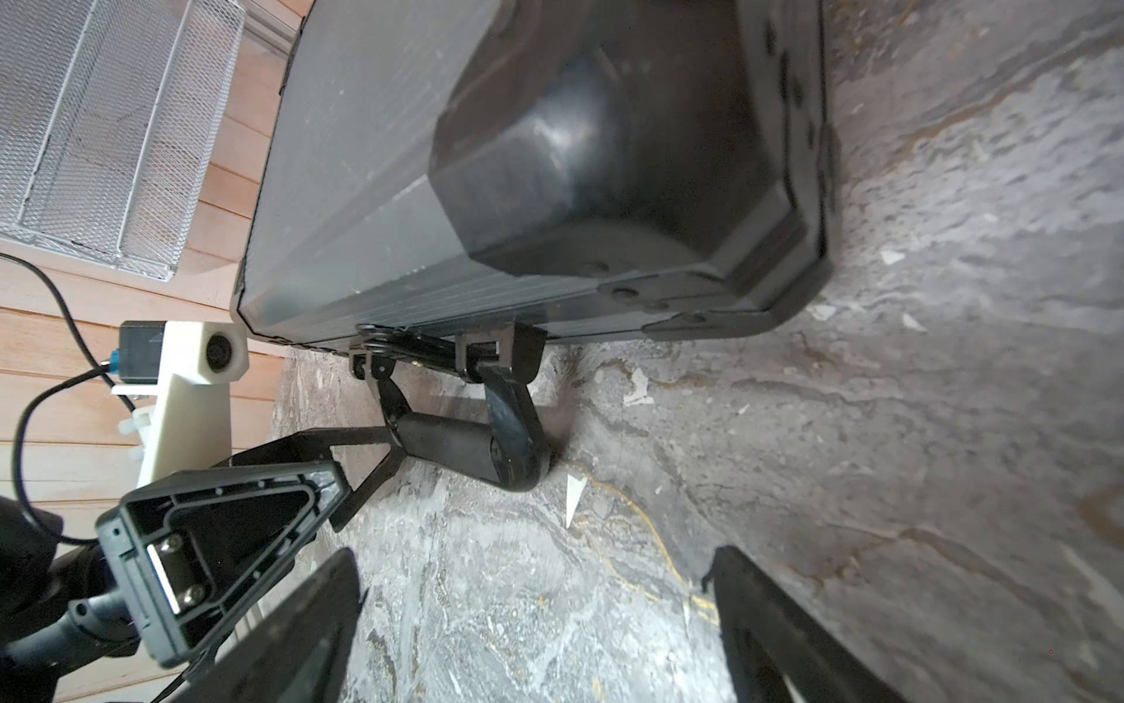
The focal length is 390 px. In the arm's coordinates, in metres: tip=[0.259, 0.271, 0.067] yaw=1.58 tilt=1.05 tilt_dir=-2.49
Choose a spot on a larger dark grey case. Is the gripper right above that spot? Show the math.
Larger dark grey case: at (568, 167)
Spot straight below the gripper: (662, 547)
Offset right in the image ≈ 0.046 m (as if seen from straight overhead; perspective puts the point's pixel left of the landing spot)
Offset up in the image ≈ 0.059 m
Image right, in the arm's axes = (cos(yaw), sin(yaw)) = (cos(1.58), sin(1.58)) = (-0.009, 1.000)
Image up, in the arm's axes = (-sin(yaw), cos(yaw)) = (-1.000, -0.009)
Move = offset right × image right + offset up × image up = 0.046 × (-0.009, 1.000) + 0.059 × (-1.000, -0.009) = (-0.059, 0.045) m
Target = tip + move = (0.259, 0.271) + (-0.059, 0.045) = (0.200, 0.316) m
Length of the move = √((-0.059)² + 0.045²) = 0.074 m
Lined up (within 0.02 m)? 0.074 ≥ 0.02, so no
